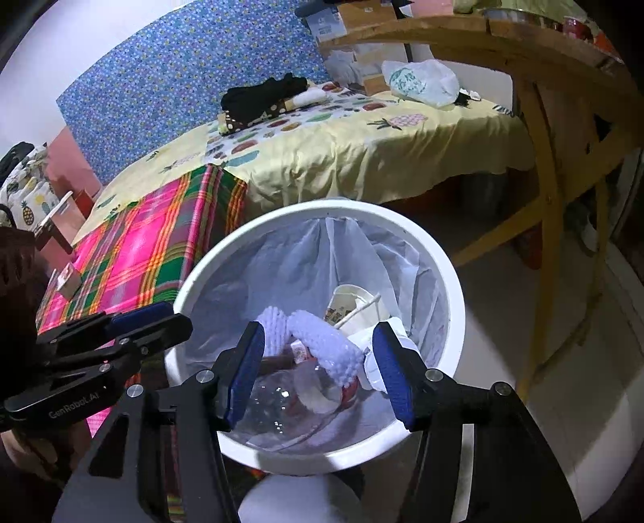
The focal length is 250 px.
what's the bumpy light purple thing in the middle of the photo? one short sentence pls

It looks like a piece of soft, textured purple fabric, maybe a cloth or sock.

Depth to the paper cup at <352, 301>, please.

~0.278 meters.

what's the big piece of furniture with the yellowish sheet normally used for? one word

Sleeping

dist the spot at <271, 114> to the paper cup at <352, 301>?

~0.964 meters.

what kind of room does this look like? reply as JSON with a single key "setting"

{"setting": "bedroom"}

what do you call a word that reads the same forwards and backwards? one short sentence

It's called a palindrome.

